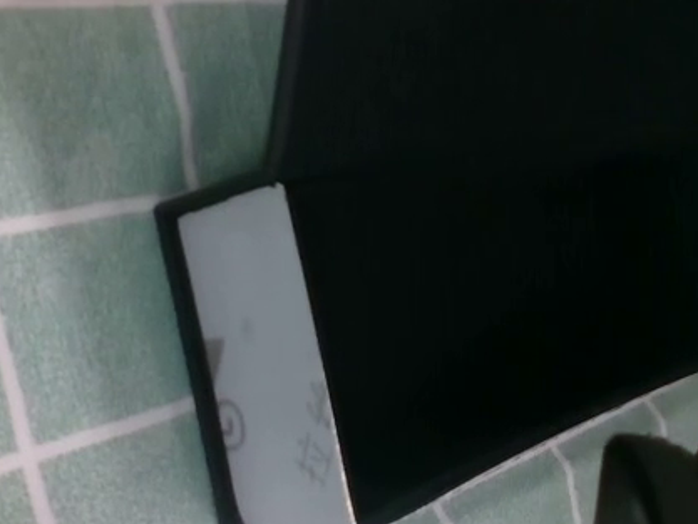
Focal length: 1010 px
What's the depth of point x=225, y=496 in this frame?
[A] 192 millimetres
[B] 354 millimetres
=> [A] 192 millimetres
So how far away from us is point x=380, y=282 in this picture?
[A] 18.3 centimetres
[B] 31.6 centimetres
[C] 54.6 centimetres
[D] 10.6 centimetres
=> [A] 18.3 centimetres
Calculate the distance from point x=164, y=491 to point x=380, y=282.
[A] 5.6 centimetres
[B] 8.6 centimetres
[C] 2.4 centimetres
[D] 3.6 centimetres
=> [A] 5.6 centimetres
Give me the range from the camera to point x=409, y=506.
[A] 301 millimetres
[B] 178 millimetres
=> [B] 178 millimetres
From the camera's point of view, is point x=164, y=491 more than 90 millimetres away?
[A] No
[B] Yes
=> [B] Yes
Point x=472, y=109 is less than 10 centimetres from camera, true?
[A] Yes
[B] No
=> [B] No
